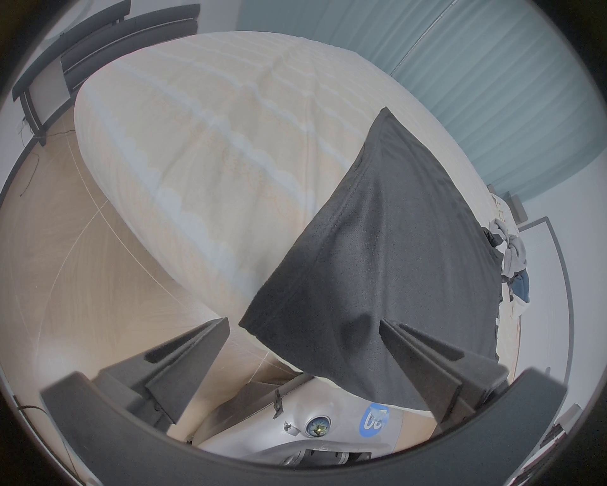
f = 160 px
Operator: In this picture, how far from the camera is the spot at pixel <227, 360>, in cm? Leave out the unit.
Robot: 40.6
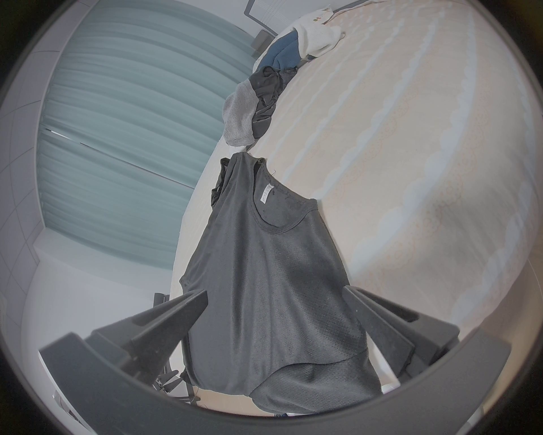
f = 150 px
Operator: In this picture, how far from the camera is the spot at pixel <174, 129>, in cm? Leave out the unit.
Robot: 114.0
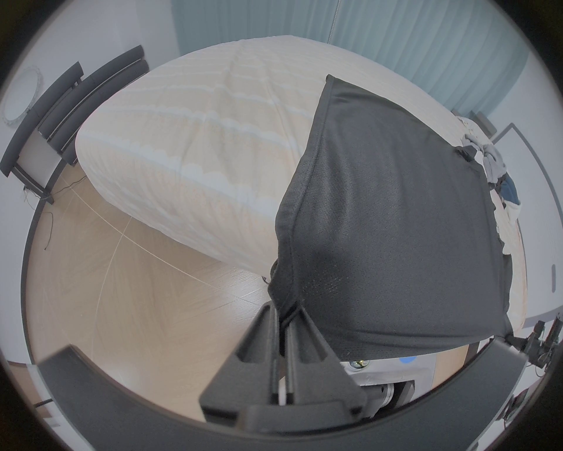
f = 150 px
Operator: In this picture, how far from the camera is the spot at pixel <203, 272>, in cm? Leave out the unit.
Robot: 48.7
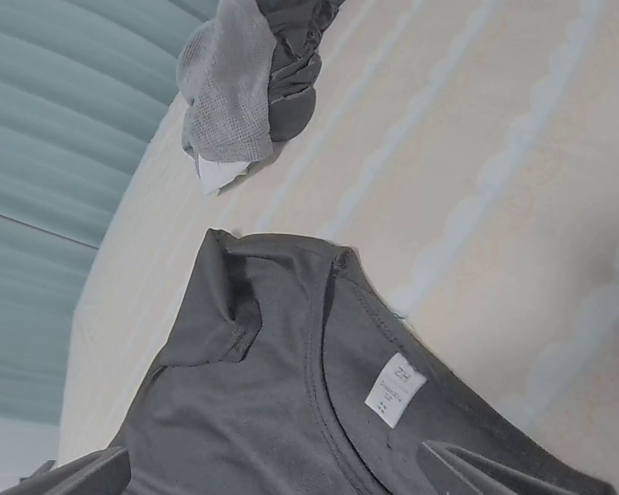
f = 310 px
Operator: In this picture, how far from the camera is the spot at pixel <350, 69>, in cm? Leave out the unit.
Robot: 28.0
